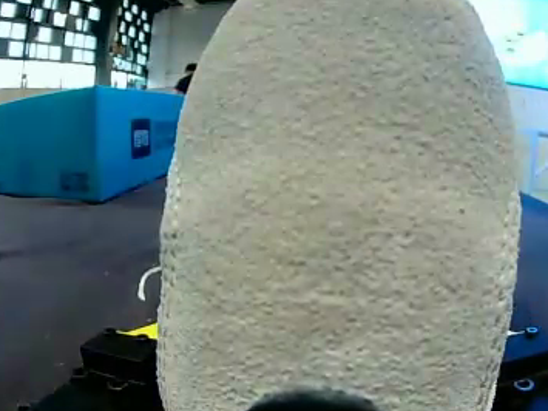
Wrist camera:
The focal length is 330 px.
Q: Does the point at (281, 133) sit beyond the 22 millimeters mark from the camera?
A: Yes
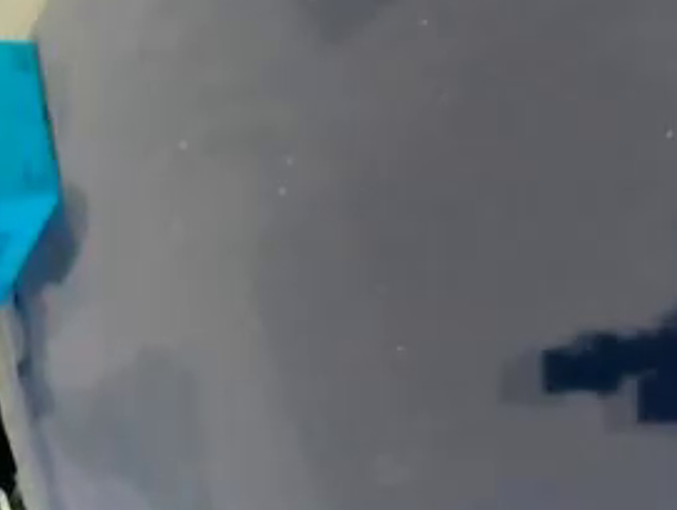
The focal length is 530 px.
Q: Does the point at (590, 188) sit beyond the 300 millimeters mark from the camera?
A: No
